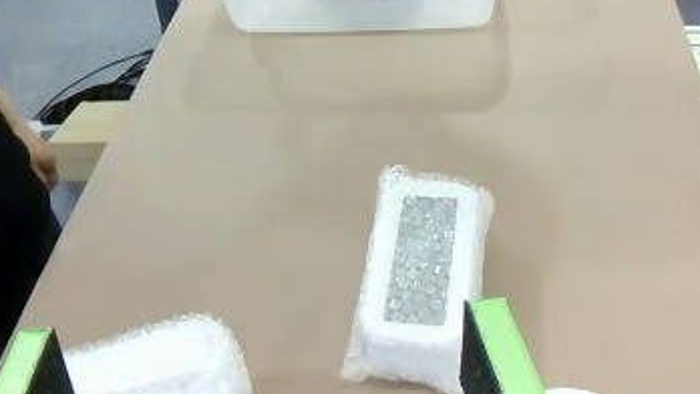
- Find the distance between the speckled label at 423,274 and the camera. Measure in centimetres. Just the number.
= 48.0
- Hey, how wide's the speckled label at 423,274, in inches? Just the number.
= 1.5
